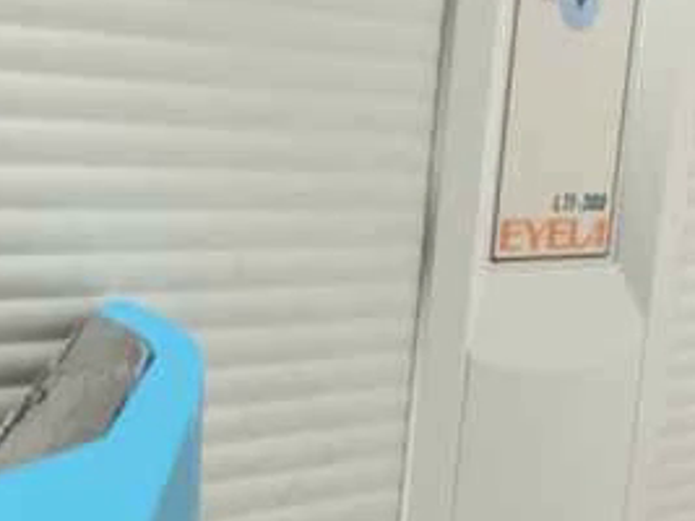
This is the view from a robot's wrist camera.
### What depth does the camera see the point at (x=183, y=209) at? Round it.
21 cm

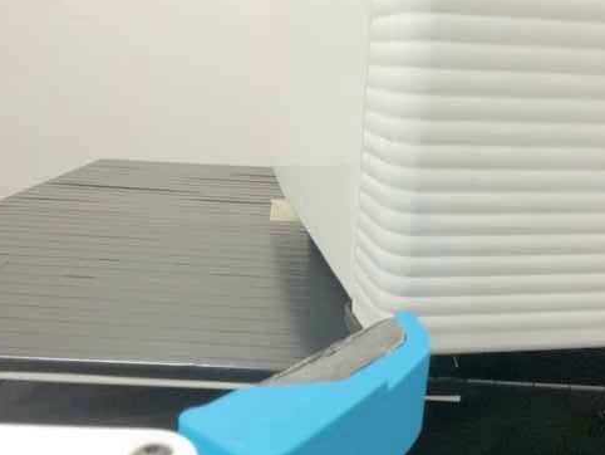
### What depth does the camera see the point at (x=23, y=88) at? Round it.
80 cm

